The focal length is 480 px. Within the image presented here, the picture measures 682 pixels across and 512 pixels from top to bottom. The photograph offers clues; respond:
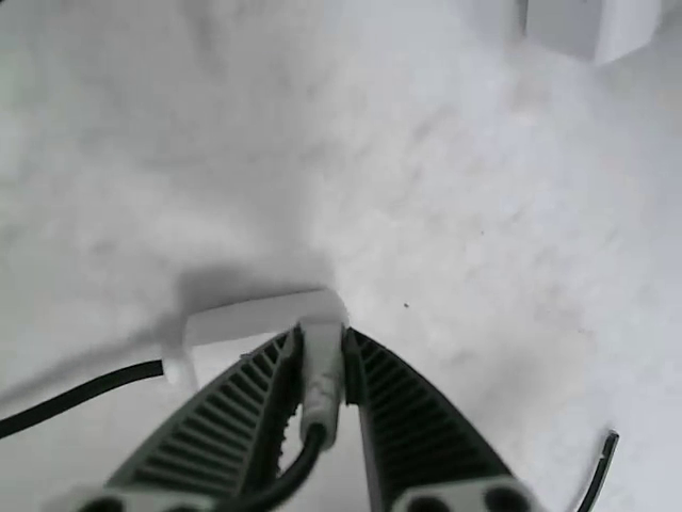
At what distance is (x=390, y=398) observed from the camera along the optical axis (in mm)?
104

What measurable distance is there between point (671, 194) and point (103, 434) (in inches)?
9.24

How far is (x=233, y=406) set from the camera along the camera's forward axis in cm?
9.7

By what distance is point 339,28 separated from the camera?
0.465 feet

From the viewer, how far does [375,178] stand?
0.160 metres

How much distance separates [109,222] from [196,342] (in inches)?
1.75

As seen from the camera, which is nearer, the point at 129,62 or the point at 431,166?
the point at 129,62

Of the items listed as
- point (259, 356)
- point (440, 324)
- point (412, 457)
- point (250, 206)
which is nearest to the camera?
point (412, 457)

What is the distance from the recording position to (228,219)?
0.496 feet

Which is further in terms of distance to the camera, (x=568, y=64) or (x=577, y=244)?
(x=577, y=244)

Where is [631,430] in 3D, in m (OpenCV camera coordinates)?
(0.144, 0.086, 0.240)

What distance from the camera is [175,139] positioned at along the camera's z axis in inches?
5.50

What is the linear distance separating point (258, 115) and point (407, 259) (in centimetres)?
7.2

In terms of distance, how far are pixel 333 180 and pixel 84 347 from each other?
0.311 feet

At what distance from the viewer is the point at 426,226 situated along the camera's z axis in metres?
0.171

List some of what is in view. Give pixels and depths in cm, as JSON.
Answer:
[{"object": "white socket block", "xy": [257, 321], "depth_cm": 15.5}, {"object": "narrow white plug", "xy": [321, 368], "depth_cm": 11.8}]

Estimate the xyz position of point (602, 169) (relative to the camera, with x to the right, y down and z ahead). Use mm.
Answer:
(100, -34, 184)

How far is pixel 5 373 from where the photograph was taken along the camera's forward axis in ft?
0.487
